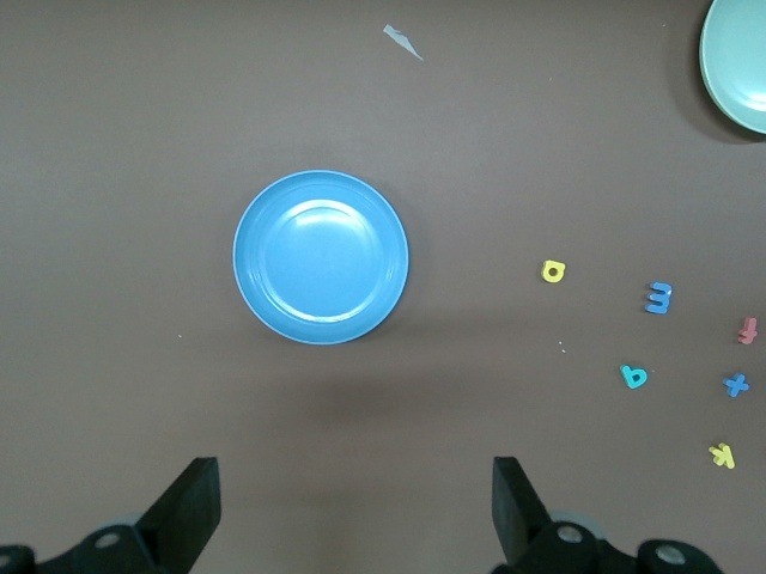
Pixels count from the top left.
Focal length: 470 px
The blue plate at pixel 320,242 — how far ahead of the fingertips along the approach axis (inches)? Digits only.

15.0

The gripper needs to line up with the blue plate at pixel 320,242; what side-to-side move does that take (inches)?

left by 2.6

